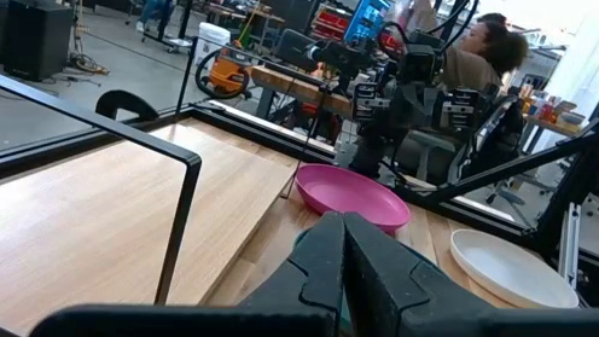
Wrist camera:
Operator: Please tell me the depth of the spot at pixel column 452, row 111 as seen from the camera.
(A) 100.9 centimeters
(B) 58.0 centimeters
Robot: B
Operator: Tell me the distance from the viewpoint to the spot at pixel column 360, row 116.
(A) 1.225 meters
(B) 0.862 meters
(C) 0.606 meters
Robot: C
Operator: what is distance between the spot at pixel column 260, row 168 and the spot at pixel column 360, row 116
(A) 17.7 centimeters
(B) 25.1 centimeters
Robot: A
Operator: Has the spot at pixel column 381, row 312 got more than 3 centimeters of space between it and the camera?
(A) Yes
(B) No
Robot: A
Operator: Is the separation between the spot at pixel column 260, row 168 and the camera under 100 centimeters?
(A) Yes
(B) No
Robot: A
